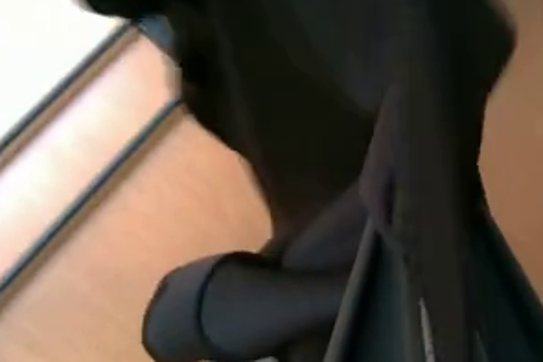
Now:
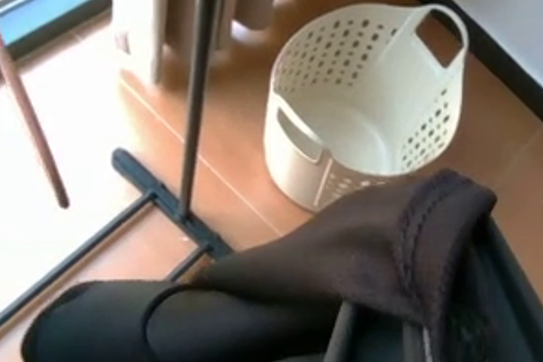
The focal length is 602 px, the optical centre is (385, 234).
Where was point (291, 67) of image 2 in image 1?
out of view
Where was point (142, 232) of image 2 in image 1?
[128, 58]
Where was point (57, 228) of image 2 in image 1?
[35, 56]
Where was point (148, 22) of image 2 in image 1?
out of view
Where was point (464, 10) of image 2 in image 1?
out of view
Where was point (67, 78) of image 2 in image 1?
out of view
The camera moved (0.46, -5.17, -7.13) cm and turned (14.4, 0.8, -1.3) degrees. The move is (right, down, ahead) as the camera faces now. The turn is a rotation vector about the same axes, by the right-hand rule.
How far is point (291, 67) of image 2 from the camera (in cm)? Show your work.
Same point in image 1: out of view, so can't triangulate
Depth by eye ≈ 131.1 cm
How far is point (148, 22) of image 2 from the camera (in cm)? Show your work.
Same point in image 1: out of view, so can't triangulate
Depth by eye ≈ 118.8 cm
